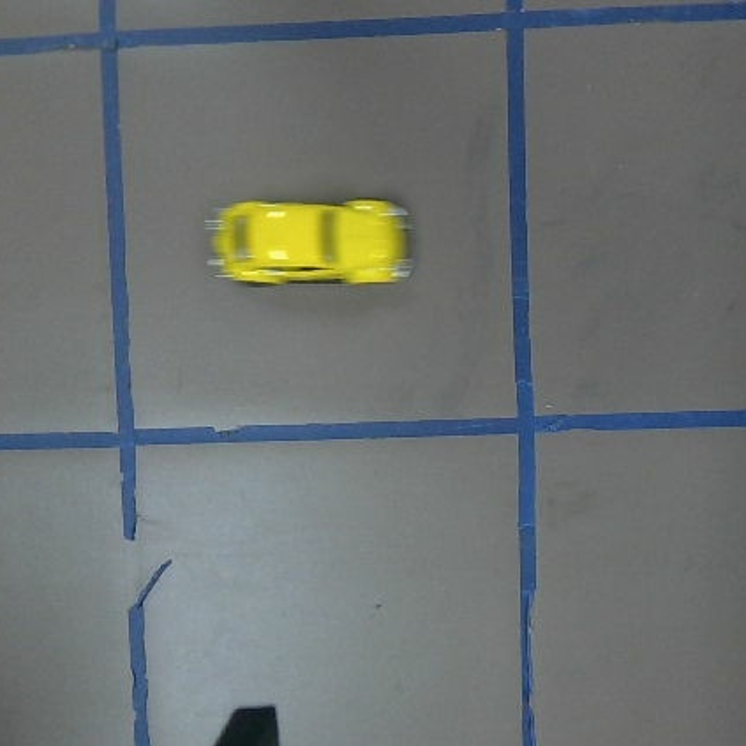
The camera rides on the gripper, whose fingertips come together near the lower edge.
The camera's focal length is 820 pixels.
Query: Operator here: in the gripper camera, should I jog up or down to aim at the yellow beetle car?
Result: Up
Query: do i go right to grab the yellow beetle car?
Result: No
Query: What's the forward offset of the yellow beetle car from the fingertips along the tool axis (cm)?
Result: About 32.6 cm
